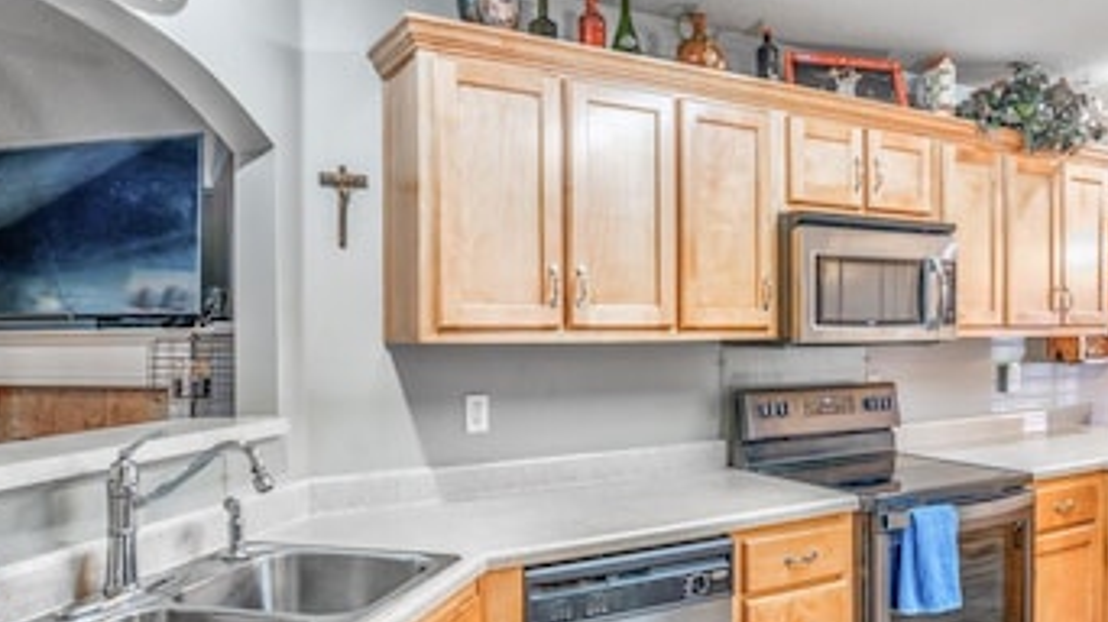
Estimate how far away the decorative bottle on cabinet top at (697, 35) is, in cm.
285.9
